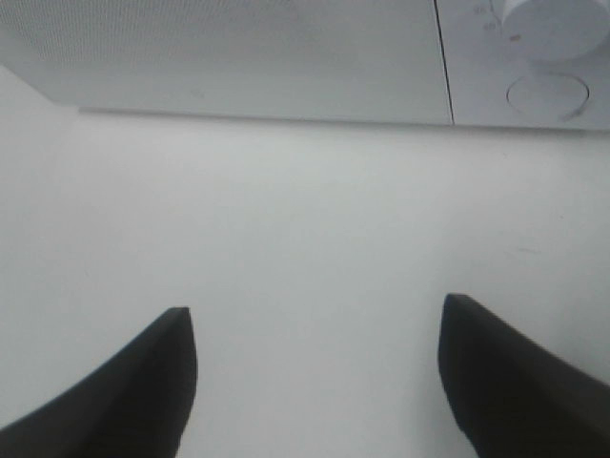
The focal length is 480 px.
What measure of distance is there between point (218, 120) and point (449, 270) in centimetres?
21.9

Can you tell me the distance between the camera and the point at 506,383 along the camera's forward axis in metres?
0.085

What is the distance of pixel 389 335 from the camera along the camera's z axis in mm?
263

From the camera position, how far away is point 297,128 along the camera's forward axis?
352mm

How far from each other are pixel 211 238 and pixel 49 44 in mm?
160

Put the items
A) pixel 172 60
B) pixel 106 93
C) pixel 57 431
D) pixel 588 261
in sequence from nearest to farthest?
1. pixel 57 431
2. pixel 588 261
3. pixel 172 60
4. pixel 106 93

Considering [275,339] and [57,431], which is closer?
[57,431]

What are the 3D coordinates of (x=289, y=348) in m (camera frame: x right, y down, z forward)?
(-0.010, 0.081, 0.280)

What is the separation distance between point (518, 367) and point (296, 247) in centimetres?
22.9

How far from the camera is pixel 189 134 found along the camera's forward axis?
39.2 centimetres

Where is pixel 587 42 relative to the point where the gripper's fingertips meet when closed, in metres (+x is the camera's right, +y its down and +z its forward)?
(0.100, -0.091, 0.051)

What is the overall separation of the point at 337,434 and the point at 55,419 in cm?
20.5

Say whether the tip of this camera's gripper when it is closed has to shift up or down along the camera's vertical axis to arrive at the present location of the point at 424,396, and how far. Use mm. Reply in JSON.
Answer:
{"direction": "down", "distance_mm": 63}

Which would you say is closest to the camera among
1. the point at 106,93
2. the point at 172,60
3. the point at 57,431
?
the point at 57,431

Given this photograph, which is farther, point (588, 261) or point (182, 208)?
point (182, 208)

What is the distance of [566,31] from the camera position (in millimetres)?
170

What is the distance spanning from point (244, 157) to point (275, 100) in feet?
0.255

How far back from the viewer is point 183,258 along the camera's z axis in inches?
13.29

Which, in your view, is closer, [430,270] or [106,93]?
[430,270]

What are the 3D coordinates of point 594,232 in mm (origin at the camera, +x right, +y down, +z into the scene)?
(149, 11, 249)

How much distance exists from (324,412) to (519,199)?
160 millimetres

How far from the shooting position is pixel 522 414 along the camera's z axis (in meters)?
0.079

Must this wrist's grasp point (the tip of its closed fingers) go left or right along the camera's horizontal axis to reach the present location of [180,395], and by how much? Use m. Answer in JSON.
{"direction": "left", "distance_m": 0.029}

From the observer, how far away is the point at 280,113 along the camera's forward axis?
0.998ft

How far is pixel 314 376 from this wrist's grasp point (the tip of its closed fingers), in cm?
16.0

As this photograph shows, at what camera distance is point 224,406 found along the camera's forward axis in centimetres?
27.8

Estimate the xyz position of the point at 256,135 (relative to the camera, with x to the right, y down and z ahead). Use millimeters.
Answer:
(-38, -58, 364)
